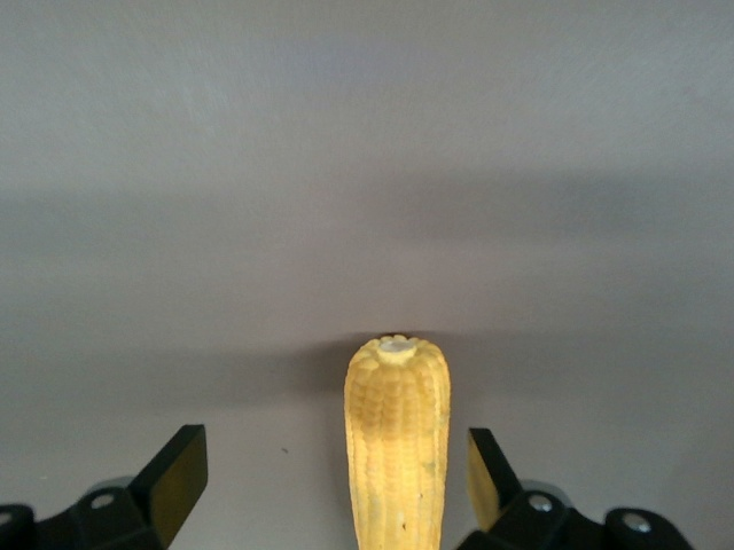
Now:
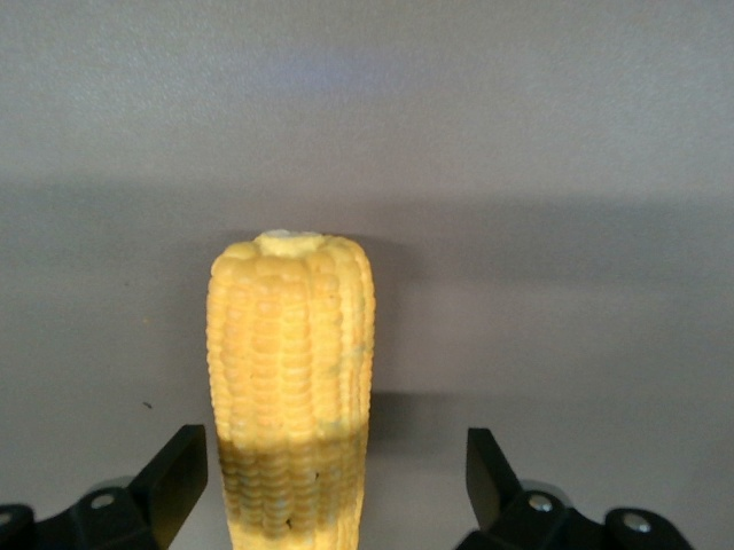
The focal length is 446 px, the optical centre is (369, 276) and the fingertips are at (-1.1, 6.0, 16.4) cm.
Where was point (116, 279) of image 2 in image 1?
[264, 369]
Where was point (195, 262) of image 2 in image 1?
[323, 354]
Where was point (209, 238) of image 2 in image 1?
[334, 338]
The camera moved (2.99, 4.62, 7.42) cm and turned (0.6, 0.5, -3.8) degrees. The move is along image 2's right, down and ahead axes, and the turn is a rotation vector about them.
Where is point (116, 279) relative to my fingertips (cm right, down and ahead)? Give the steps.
Same point in image 1: (264, 369)
Lens distortion: small
With the camera's turn undone = (264, 369) rotated by (-0.6, -0.5, 3.8) degrees = (254, 367)
Shift in x = 254 - 116 = 138 px
Pixels from centre = 254 - 369 = -115 px
Depth = (focal length * move right - pixels from centre * move ahead) / shift = (446 * 2.99 - (-115) * 7.42) / 138 = (1333.54 - (-853.3)) / 138 = 2186.84 / 138 = 15.8 cm
Right of the camera = (x - centre x) * depth / focal length = (116 - 369) * 15.8 / 446 = -9.0 cm
Down from the camera = (y - centre y) * depth / focal length = (279 - 276) * 15.8 / 446 = 0.1 cm
Offset = (right, down, depth) - fingertips = (-9.0, 0.1, 15.8) - (-1.1, 6.0, 16.4) = (-7.9, -5.9, -0.6) cm
Between the fingers? no
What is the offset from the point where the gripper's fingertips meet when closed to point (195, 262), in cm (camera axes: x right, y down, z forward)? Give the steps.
Same point in image 1: (323, 354)
Lens distortion: small
With the camera's turn undone = (323, 354) rotated by (-0.6, -0.5, 3.8) degrees = (314, 356)
Shift in x = 314 - 195 = 119 px
Pixels from centre = 314 - 369 = -55 px
Depth = (focal length * move right - pixels from centre * move ahead) / shift = (446 * 2.99 - (-55) * 7.42) / 119 = (1333.54 - (-408.1)) / 119 = 1741.64 / 119 = 14.6 cm
Right of the camera = (x - centre x) * depth / focal length = (195 - 369) * 14.6 / 446 = -5.7 cm
Down from the camera = (y - centre y) * depth / focal length = (262 - 276) * 14.6 / 446 = -0.5 cm
Offset = (right, down, depth) - fingertips = (-5.7, -0.5, 14.6) - (-1.1, 6.0, 16.4) = (-4.6, -6.5, -1.8) cm
Between the fingers? no
